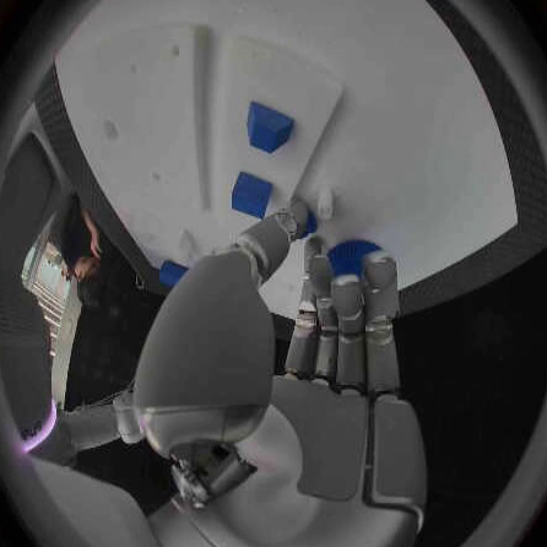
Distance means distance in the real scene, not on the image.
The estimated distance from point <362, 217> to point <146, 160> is one hundred seventy-two millimetres.
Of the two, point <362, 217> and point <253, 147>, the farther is point <362, 217>.
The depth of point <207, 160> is one hundred three millimetres.
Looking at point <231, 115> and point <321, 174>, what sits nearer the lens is point <231, 115>.
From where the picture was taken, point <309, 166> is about ninety-three millimetres away.
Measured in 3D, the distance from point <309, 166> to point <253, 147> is thirty-five millimetres.
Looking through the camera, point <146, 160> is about ninety-nine millimetres away.
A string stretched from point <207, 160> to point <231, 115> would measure thirty-nine millimetres.
